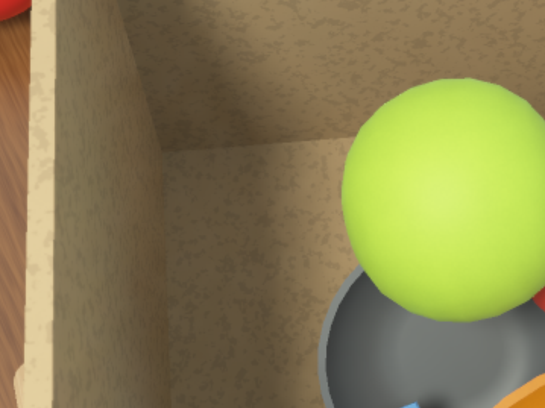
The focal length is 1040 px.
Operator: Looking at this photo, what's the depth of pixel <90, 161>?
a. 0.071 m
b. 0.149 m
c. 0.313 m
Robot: c
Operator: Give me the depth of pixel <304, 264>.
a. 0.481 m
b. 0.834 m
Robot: a
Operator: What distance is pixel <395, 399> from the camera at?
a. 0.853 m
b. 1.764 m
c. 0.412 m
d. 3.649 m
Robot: c
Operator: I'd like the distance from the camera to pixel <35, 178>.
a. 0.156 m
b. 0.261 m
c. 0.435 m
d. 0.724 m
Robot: b
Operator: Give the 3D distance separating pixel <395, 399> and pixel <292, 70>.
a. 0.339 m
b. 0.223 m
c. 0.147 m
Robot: c
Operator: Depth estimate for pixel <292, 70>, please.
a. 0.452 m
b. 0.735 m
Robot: a
